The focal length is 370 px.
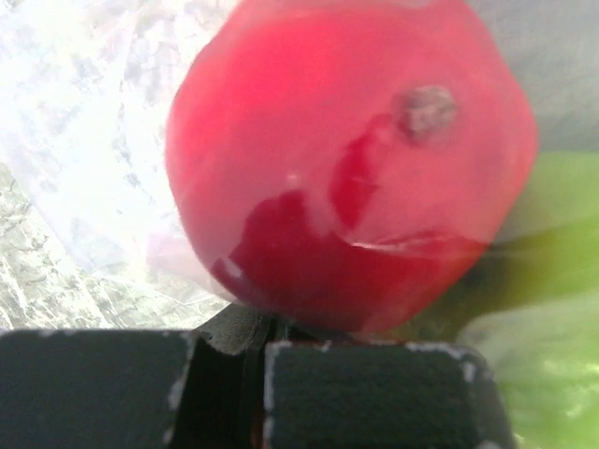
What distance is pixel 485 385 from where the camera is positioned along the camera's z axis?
0.031m

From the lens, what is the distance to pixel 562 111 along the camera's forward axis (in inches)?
4.27

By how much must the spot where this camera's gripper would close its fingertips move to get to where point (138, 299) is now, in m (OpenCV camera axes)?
(-0.081, 0.022, 0.048)

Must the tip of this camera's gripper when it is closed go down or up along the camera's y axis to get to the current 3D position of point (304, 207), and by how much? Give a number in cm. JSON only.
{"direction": "up", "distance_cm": 2.2}

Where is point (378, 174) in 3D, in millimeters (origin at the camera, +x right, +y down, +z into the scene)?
(17, -11, 79)

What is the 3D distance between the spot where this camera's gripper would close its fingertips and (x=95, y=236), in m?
0.093

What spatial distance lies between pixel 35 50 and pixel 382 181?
4.90 inches

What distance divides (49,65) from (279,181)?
102 mm

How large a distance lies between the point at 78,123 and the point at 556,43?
15.8 centimetres

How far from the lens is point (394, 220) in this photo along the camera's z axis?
0.268 ft

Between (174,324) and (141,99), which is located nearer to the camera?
(141,99)

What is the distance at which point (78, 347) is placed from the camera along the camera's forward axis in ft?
0.108

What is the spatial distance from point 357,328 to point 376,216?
31 mm

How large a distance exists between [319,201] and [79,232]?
0.142m

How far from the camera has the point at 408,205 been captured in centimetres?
8.1

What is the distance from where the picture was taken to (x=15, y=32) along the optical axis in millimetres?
119

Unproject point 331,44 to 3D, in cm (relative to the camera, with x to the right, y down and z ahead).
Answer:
(0.7, -3.9, 7.7)

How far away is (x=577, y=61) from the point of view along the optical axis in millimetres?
100

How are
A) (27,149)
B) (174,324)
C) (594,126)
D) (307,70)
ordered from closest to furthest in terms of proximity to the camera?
(307,70) < (594,126) < (27,149) < (174,324)

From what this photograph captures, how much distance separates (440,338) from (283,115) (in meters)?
0.076

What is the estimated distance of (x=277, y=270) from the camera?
0.087 m

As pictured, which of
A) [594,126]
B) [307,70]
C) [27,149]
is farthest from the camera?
[27,149]

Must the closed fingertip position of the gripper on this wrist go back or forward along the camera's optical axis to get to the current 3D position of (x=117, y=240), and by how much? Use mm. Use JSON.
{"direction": "forward", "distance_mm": 22}

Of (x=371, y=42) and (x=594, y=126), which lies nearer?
(x=371, y=42)

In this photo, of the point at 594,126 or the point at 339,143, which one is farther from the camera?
the point at 594,126

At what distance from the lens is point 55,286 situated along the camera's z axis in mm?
201

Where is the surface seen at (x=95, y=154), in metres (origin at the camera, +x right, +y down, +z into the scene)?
(-0.080, -0.028, 0.144)
